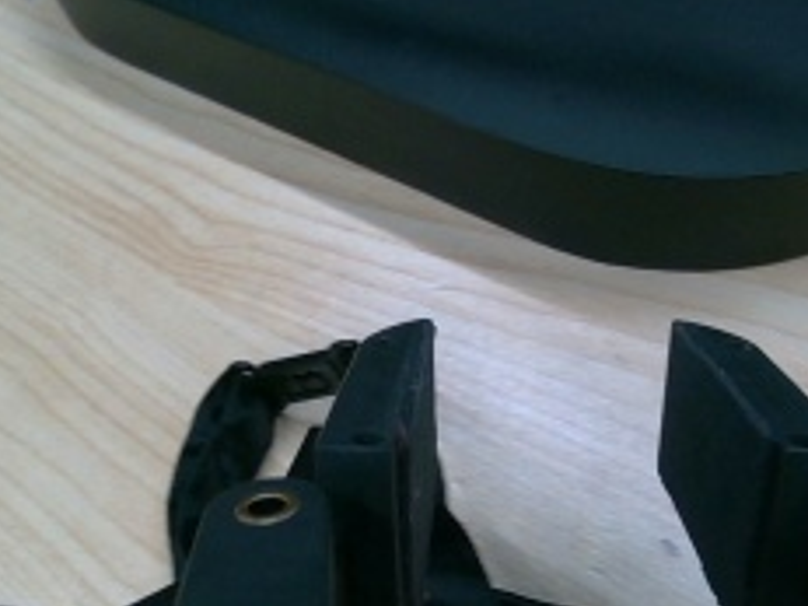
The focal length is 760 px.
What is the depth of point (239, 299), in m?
0.177
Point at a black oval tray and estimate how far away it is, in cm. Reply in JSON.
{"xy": [571, 201], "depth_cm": 16.1}
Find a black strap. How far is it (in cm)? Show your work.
Location: (225, 429)
Opposite edges: (201, 401), (265, 456)
Size in pixels = √((265 − 201)² + (456 − 401)²) = 84 px
Physical size ≈ 1.8 cm
Depth = focal length × physical size / size in pixels = 760 × 1.8 / 84 = 16.3 cm
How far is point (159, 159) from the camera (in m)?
0.204
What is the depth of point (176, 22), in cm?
19.0
